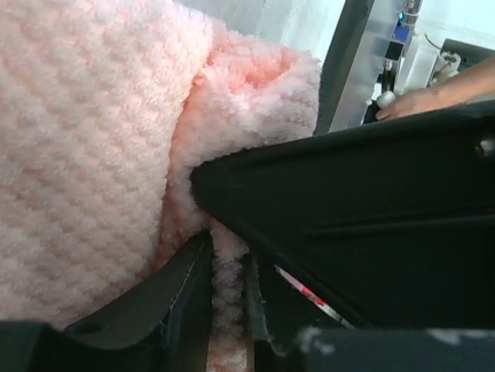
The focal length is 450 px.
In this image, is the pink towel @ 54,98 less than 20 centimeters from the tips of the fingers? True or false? True.
